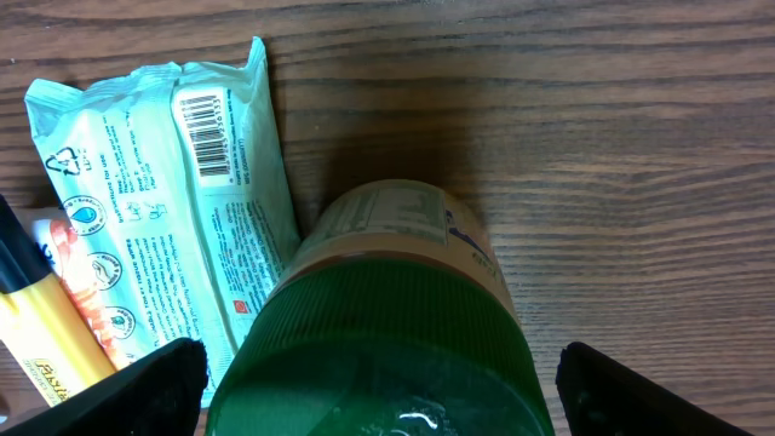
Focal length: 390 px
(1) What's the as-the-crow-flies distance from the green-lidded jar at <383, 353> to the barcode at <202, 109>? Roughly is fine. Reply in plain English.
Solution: Taking depth into account, the green-lidded jar at <383, 353> and the barcode at <202, 109> are 4 in apart.
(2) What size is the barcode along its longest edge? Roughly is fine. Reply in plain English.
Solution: The longest side of the barcode is approximately 1 in.
